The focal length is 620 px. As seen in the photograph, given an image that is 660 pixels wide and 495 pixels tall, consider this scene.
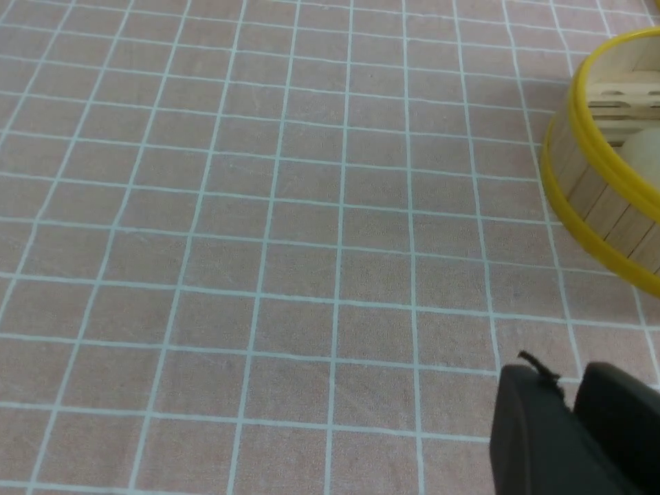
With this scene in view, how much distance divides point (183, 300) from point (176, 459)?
9.5 cm

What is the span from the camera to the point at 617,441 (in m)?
0.099

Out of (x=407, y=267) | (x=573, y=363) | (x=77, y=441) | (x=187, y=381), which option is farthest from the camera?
(x=407, y=267)

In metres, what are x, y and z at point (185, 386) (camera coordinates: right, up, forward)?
(-0.078, -0.075, 0.335)

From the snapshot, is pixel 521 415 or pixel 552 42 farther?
pixel 552 42

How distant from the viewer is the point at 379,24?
557 mm

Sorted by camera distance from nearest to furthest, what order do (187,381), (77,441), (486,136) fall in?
(77,441) < (187,381) < (486,136)

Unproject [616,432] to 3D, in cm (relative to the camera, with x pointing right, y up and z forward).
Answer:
(4.5, -2.9, 9.9)

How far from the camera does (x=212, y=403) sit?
0.330 m

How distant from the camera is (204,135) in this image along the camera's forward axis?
0.454m

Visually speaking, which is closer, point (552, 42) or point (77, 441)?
point (77, 441)

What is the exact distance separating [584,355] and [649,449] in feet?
0.979

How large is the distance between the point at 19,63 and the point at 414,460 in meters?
0.415

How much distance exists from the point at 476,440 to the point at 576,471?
0.853 ft

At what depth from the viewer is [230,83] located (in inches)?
19.32

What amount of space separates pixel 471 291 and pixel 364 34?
0.272 metres

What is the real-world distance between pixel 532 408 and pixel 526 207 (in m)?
0.358

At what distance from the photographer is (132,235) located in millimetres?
393

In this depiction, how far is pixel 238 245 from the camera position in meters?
0.395

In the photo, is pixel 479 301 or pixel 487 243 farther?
pixel 487 243

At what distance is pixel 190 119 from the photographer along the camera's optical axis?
0.463m

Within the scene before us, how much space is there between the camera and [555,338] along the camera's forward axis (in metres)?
0.374

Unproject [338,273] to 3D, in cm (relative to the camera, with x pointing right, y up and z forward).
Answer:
(0.5, -1.7, 38.9)
